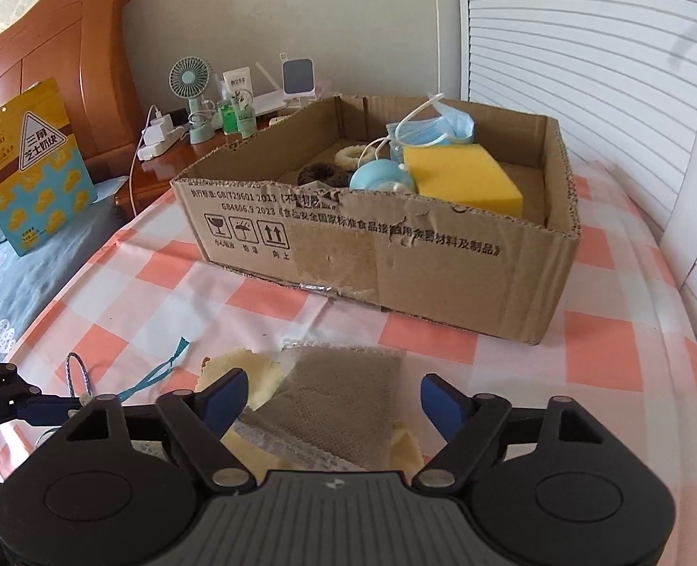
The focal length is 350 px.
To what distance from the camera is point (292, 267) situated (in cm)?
22.2

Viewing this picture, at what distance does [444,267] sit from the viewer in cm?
16.8

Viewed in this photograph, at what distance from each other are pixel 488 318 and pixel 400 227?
69mm

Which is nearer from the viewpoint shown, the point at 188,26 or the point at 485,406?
the point at 485,406

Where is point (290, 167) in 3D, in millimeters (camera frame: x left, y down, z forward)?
(58, -118, 340)

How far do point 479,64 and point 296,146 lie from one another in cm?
65.0

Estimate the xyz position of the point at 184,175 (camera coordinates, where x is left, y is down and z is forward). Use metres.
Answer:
(0.119, -0.080, 0.227)

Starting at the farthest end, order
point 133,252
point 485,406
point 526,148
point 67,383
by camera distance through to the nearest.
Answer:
point 526,148 → point 133,252 → point 67,383 → point 485,406

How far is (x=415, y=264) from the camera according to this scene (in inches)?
6.91

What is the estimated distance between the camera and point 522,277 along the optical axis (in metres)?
0.150

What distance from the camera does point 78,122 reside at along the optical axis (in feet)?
2.023

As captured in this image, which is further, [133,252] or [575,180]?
[575,180]

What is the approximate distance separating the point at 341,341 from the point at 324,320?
0.067 ft

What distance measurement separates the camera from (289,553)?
37 millimetres

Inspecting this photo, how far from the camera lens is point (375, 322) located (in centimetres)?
21.0

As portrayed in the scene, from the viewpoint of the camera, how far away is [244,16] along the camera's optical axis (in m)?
0.684

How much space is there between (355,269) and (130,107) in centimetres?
82.9

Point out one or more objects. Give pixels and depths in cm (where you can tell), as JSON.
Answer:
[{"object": "blue face mask", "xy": [445, 126], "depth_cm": 27.2}, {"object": "yellow cloth", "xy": [262, 379]}, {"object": "snack bag", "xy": [32, 166]}, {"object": "cardboard box", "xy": [393, 255], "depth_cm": 17.8}, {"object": "yellow sponge", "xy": [459, 178], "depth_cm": 23.0}]
